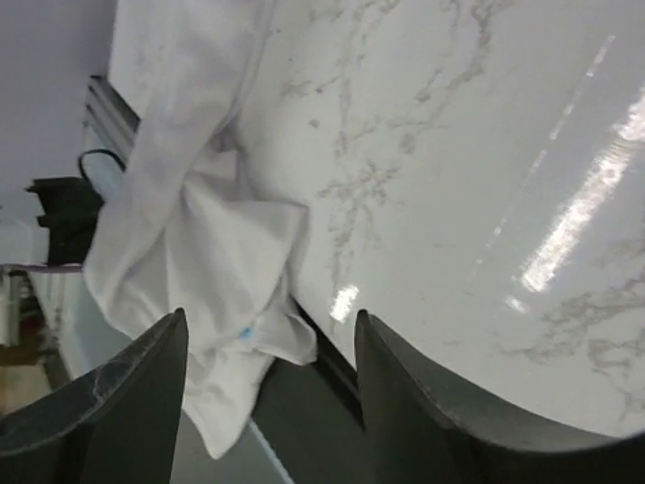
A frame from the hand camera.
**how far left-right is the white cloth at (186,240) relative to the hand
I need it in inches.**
3.1 inches left.

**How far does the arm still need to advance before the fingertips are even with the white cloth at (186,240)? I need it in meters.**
Approx. 0.247 meters.

